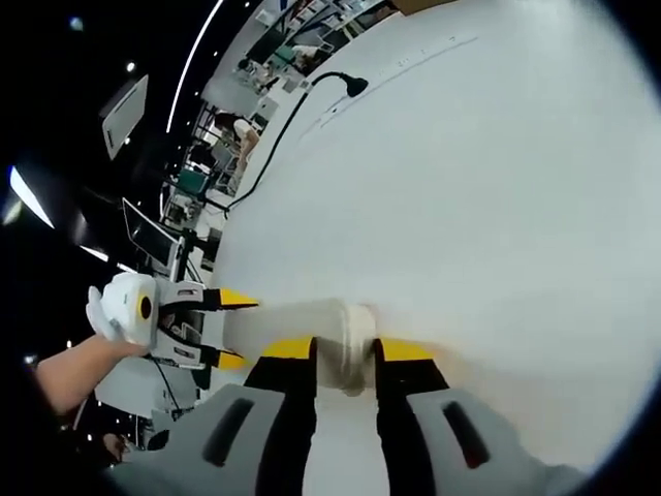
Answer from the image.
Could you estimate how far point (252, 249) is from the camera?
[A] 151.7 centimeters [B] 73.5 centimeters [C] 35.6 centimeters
C
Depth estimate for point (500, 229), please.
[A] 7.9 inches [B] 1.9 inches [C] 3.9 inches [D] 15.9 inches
C
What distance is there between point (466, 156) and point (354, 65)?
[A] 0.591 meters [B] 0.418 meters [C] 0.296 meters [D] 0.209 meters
B
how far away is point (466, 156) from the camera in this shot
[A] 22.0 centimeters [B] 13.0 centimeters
B
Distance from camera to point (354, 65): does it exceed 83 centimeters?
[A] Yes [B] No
B
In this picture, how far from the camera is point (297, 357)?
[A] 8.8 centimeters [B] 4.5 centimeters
A
